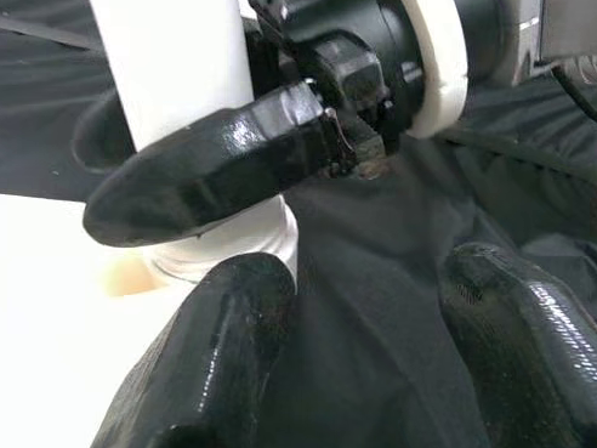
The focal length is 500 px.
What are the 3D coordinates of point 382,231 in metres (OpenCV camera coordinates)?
(0.039, 0.004, 0.228)

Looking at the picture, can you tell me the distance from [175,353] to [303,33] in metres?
0.09

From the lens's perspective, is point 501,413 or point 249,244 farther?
point 249,244

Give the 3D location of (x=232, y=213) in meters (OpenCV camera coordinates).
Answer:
(-0.016, -0.003, 0.121)

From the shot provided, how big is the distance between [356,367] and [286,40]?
0.365ft

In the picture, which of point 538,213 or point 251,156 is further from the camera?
point 538,213

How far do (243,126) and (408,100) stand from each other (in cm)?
4.8

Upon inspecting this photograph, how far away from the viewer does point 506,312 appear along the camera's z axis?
0.226ft

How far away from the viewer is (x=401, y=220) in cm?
23.4

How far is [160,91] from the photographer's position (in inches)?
4.86

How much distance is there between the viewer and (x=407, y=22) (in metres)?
0.13

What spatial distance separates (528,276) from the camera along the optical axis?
72mm

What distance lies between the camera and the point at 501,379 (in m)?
0.07

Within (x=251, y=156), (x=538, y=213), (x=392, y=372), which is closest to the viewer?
(x=251, y=156)

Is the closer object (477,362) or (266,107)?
(477,362)

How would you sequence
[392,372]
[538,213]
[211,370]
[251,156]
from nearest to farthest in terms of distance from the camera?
1. [211,370]
2. [251,156]
3. [392,372]
4. [538,213]

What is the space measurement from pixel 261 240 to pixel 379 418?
7.0 cm

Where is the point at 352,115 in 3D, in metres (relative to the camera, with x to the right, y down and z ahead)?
(0.014, -0.027, 0.123)

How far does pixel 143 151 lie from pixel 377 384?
108mm

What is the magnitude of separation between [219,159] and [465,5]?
0.08m

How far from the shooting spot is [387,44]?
0.419 feet

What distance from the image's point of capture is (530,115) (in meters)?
0.31

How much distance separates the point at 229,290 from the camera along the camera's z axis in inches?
3.00
